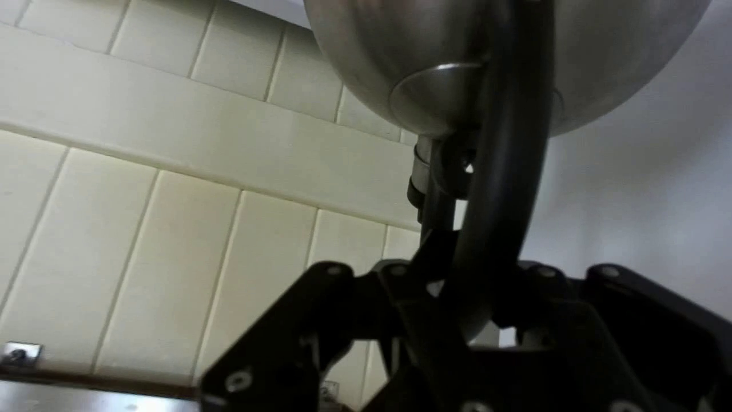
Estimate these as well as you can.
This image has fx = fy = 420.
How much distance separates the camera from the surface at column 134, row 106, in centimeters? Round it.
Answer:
Approximately 42 centimeters
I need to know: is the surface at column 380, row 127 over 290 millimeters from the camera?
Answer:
Yes
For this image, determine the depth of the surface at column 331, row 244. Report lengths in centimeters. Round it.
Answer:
Approximately 45 centimeters
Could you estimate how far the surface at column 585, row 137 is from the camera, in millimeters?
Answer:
Approximately 404 millimeters
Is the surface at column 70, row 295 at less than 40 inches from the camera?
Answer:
Yes
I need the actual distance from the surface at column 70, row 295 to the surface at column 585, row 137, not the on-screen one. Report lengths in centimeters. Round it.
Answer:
Approximately 50 centimeters
